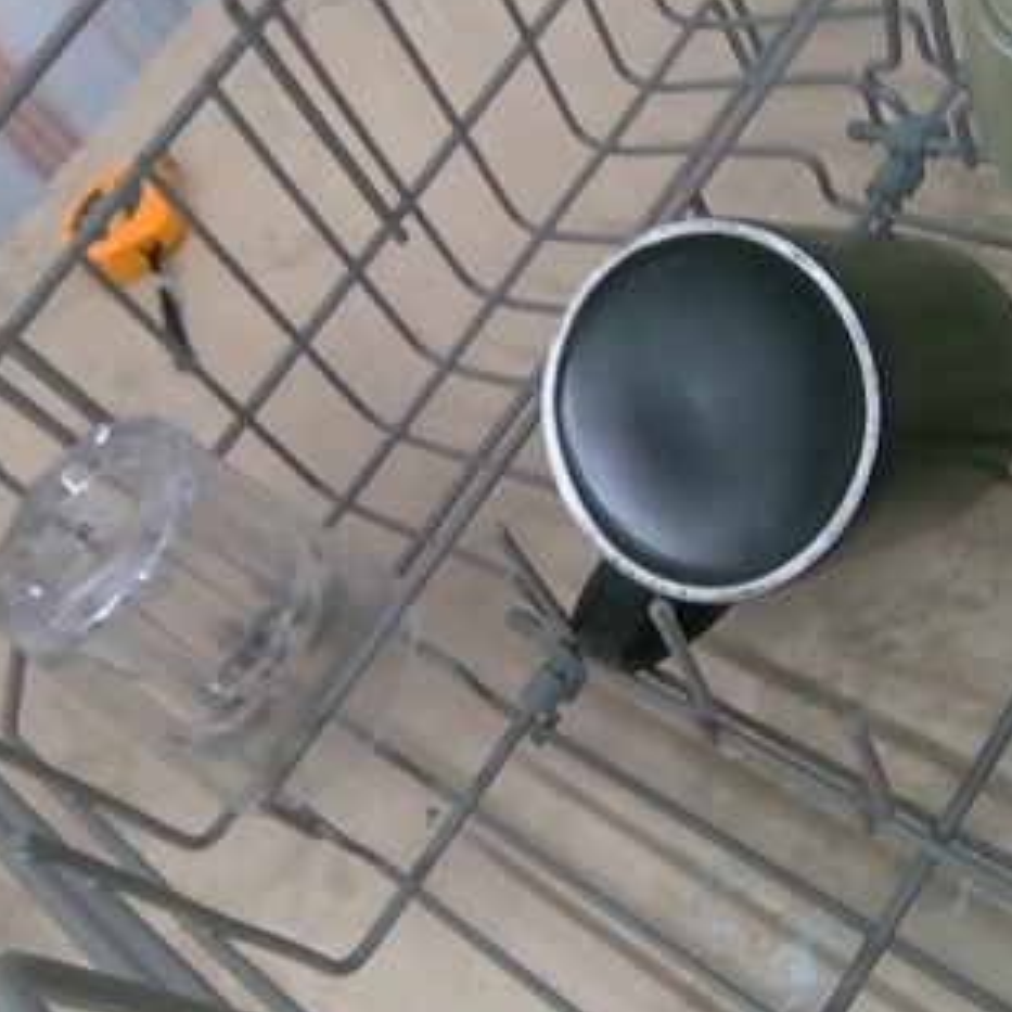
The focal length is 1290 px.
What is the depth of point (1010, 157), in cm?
29.0
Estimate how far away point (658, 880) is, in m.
0.35
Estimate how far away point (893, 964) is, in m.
0.31
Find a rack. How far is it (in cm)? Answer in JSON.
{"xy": [772, 886], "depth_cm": 33.2}
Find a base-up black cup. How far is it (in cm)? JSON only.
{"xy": [759, 382], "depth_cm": 26.3}
